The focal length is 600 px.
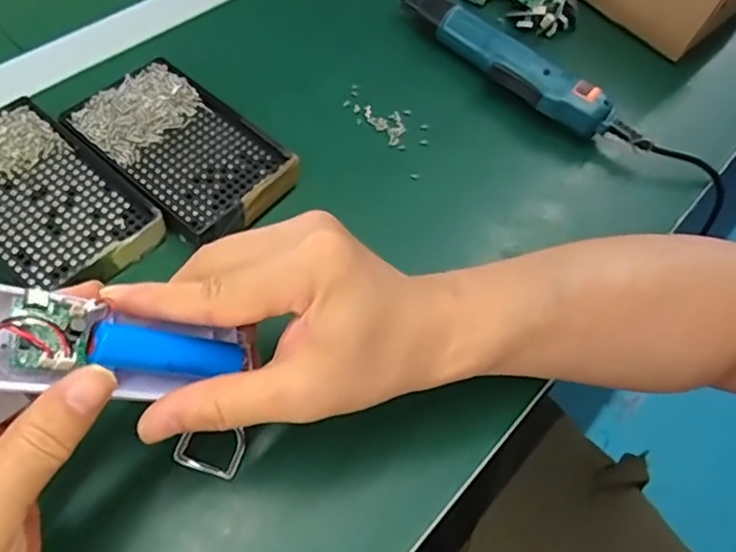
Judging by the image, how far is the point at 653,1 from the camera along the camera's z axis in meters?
0.527

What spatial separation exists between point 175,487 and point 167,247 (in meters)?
0.154

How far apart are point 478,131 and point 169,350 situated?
31.2cm

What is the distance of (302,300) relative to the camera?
244 millimetres

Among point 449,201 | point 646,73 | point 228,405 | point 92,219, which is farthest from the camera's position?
point 646,73

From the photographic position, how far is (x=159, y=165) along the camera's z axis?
15.52 inches

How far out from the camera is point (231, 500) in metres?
0.316

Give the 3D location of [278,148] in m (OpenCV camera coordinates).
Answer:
(-0.062, -0.087, 0.407)

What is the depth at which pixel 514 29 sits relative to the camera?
55.0cm

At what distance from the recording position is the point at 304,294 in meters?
0.242

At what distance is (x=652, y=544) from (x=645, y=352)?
25.4 centimetres

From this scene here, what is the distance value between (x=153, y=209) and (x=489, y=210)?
231 mm

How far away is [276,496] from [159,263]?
167mm

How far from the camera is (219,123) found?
41.9 centimetres

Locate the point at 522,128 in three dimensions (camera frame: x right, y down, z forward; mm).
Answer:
(124, -119, 487)

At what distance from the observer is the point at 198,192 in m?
0.388

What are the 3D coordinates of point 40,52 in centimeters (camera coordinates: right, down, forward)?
(-24.8, -16.9, 44.8)

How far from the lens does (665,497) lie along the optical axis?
1187 millimetres

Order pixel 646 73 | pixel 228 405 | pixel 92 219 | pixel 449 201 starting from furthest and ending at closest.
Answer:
1. pixel 646 73
2. pixel 449 201
3. pixel 92 219
4. pixel 228 405

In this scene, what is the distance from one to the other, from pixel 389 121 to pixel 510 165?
9.9cm

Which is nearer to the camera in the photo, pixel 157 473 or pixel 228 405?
pixel 228 405

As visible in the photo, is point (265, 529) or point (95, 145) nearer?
point (265, 529)

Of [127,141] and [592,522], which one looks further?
[592,522]
